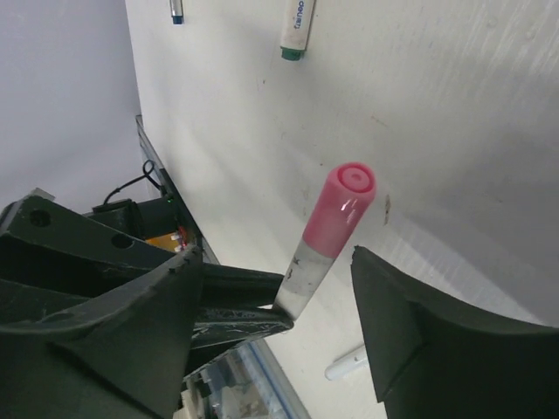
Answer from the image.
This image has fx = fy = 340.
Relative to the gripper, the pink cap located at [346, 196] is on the right.
